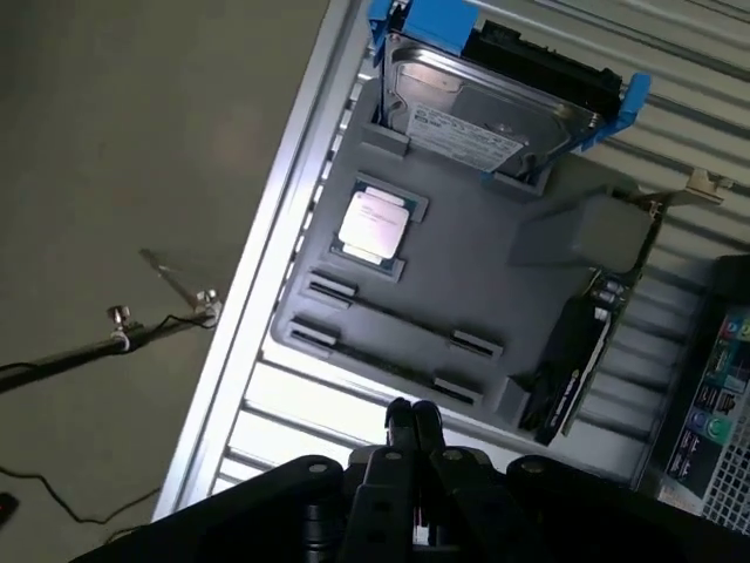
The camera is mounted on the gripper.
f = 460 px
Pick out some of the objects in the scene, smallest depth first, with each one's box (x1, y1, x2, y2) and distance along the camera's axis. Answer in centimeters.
1. hard drive: [381, 23, 621, 179]; 20.2 cm
2. gray plastic tray: [271, 81, 638, 427]; 33.6 cm

